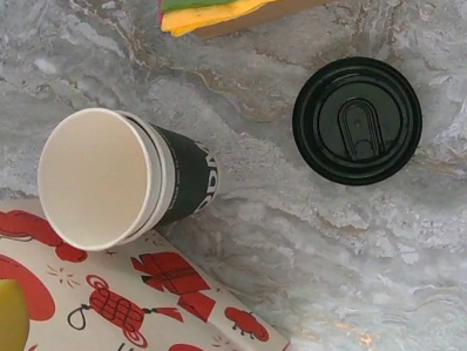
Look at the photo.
Trimming the image from the top edge downward, which of the round black lid located at column 357, row 121 or the takeout coffee cup located at column 123, row 180 stays visible longer? the takeout coffee cup
In the picture, if the round black lid located at column 357, row 121 slid a little to the right, would the sideways gap between the round black lid located at column 357, row 121 and the takeout coffee cup located at column 123, row 180 widen? yes
In which direction, left or right, would the takeout coffee cup located at column 123, row 180 travel across the frame if it were taken away from the middle? left
With y growing downward, would a filter keeping objects whose y is greater than the y of the takeout coffee cup located at column 123, row 180 keep the round black lid located at column 357, row 121? no
